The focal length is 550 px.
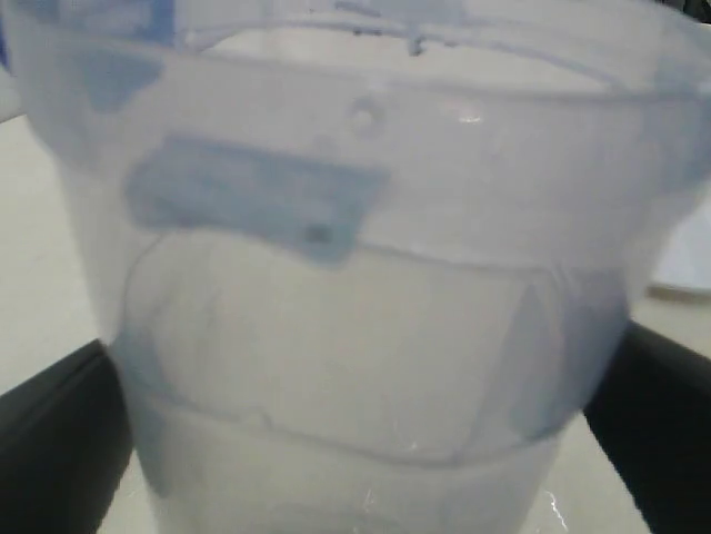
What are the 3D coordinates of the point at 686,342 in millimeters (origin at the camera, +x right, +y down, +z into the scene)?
(153, 46, 254)

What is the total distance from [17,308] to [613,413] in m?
0.27

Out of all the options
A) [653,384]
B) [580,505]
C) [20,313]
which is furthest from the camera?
[20,313]

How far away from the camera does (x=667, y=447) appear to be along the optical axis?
0.273ft

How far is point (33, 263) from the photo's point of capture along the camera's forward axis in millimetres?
292

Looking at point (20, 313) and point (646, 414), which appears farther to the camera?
point (20, 313)

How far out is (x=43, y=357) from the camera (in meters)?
0.24

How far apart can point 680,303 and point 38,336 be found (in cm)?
30.8

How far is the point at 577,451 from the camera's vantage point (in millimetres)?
207

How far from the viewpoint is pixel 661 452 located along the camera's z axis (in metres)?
0.08

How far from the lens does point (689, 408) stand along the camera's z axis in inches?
3.11

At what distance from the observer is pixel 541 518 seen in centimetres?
18.6

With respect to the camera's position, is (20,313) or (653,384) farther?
(20,313)

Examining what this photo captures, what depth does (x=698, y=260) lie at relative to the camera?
0.998 feet

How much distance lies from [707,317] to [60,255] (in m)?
0.33

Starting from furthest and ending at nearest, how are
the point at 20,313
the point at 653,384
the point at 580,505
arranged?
the point at 20,313
the point at 580,505
the point at 653,384

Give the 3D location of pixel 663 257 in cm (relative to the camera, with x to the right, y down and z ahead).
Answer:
(17.3, 0.9, 30.7)

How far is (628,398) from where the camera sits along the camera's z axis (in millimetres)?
92

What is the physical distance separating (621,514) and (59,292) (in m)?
0.26

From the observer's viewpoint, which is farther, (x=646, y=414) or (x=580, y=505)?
(x=580, y=505)

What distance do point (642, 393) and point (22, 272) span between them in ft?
0.96

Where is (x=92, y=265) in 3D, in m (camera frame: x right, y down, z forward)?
(-0.137, 0.012, 0.290)
